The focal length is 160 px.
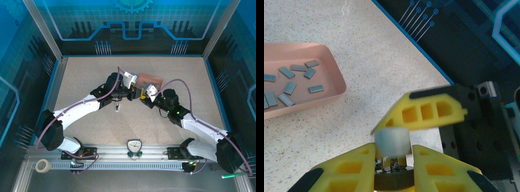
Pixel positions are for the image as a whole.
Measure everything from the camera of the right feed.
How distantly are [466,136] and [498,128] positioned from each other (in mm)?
31

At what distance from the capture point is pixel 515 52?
0.491 m

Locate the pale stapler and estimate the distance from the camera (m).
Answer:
(392, 140), 0.088 m

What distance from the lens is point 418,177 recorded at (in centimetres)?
6.2

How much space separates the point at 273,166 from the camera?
232mm

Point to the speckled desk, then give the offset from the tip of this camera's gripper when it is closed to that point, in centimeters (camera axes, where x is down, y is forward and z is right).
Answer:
[384, 56], offset (-15.9, 39.7, -2.6)

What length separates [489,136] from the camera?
4.16 inches

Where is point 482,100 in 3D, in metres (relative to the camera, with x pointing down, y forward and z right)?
(0.003, 0.110, 0.064)

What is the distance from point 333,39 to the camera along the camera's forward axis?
41.6cm

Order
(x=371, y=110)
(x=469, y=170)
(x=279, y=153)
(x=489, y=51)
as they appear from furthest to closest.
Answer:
(x=489, y=51)
(x=371, y=110)
(x=279, y=153)
(x=469, y=170)

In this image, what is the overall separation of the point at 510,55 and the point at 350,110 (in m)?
0.530

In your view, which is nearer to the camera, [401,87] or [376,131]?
[376,131]

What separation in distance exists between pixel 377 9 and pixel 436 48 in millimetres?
277

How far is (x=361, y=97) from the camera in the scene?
37.2 centimetres

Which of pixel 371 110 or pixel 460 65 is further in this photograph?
pixel 460 65

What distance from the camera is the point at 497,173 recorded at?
103mm

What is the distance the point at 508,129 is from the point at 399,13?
25.53 inches

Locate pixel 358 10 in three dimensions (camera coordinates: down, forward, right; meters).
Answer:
(-0.298, 0.541, -0.118)

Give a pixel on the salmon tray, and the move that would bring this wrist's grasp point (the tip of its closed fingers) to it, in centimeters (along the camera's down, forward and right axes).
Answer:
[335,76], offset (-7.6, 24.1, -12.2)

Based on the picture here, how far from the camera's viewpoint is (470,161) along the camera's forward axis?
124 millimetres
